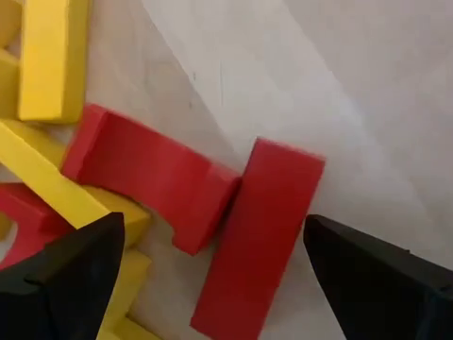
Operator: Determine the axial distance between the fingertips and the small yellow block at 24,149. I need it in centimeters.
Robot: 2.7 centimeters
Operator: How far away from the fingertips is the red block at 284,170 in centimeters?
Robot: 2.9 centimeters
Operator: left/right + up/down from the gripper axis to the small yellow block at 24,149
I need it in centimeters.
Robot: Left 8.0 centimeters, then up 2.0 centimeters
